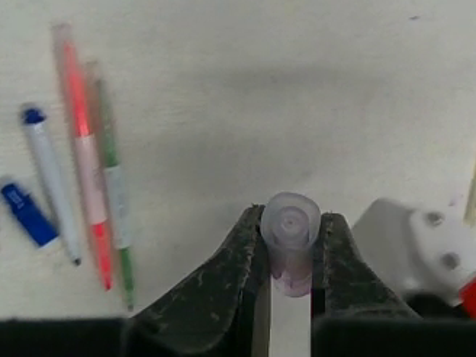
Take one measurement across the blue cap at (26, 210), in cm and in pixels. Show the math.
Real span ≈ 3.6 cm
Edge pixels: (3, 180), (49, 241)
Apparent span = √((49 − 3)² + (241 − 180)²) = 76 px
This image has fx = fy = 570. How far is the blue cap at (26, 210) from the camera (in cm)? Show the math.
Depth = focal length × real span / apparent span = 570 × 3.6 / 76 = 27.0 cm
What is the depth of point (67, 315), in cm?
31.2
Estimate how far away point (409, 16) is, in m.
0.387
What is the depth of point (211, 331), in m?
0.073
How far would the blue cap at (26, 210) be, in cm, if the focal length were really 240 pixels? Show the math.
Depth = focal length × real span / apparent span = 240 × 3.6 / 76 = 11.4 cm
